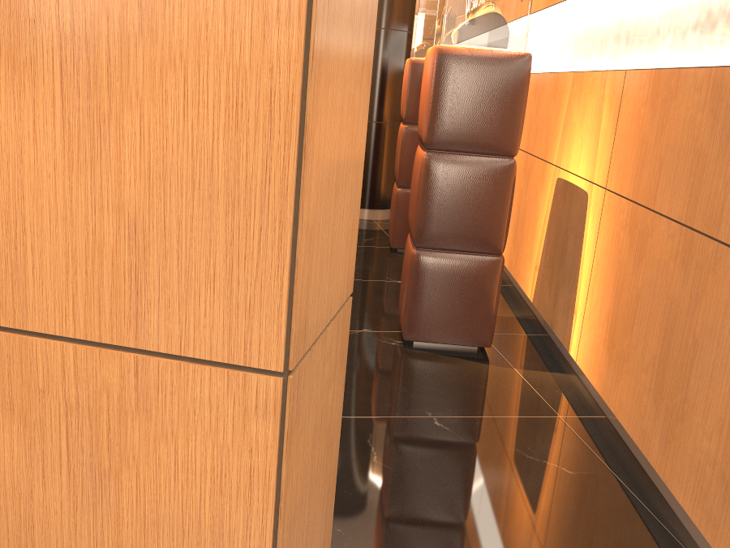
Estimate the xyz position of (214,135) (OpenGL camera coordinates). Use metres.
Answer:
(-0.18, 0.17, -0.88)

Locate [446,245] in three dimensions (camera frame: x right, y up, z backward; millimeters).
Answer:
(403, 141, -3564)

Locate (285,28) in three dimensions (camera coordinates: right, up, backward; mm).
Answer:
(-93, 284, -830)

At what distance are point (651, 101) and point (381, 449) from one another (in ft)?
5.52

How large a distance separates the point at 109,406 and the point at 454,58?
2718 millimetres

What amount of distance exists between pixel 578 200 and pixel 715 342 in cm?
154

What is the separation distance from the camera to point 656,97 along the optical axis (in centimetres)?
273

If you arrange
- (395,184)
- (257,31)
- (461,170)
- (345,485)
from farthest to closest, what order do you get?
(395,184), (461,170), (345,485), (257,31)

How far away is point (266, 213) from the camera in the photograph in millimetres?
889

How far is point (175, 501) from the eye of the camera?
102 cm

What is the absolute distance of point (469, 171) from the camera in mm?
3460

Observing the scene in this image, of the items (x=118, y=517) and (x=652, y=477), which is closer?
(x=118, y=517)

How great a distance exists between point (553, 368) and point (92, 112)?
308cm

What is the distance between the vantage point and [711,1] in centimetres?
236

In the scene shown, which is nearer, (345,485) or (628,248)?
(345,485)

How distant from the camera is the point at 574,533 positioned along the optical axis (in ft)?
7.44

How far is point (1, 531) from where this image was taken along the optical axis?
3.58ft

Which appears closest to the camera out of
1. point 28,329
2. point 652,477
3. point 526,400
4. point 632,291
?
point 28,329

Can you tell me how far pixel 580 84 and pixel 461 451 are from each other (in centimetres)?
207

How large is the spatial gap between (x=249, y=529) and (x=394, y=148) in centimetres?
610

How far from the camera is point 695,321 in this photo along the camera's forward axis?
7.51 feet

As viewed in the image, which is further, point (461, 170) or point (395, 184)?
point (395, 184)

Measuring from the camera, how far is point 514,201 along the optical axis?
16.5 ft
